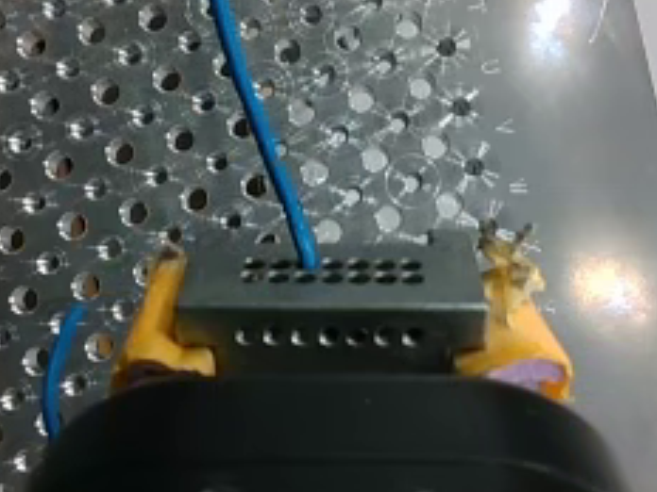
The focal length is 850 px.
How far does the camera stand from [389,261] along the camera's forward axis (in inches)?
4.79

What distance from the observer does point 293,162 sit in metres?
0.274

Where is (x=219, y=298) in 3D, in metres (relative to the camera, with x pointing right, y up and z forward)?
(-0.015, -0.007, 0.116)

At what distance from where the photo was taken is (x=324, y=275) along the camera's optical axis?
0.391 feet

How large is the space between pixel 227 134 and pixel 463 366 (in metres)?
0.176

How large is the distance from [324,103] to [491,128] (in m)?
0.055

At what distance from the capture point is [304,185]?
0.899ft

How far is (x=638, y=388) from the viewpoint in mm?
272

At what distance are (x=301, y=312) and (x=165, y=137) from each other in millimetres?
174

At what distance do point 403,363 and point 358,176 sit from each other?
0.533 ft

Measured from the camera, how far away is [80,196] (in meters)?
0.274

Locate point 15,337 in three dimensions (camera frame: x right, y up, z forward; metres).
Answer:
(-0.101, -0.030, 0.273)

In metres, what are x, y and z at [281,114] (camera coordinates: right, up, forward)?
(-0.015, 0.043, 0.274)

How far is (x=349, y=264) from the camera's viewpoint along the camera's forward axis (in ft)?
0.399

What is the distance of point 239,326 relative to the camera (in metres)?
0.115

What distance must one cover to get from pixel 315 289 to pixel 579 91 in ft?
0.613

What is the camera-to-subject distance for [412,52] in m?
0.275

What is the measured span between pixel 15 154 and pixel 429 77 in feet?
0.446
